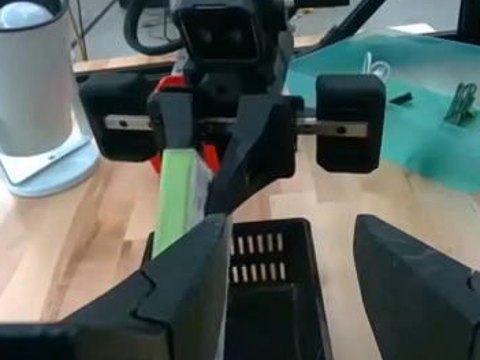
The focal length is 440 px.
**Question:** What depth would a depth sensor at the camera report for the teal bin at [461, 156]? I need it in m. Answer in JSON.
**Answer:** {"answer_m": 0.38}

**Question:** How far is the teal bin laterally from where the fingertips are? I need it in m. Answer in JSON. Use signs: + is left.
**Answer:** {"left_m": -0.17}

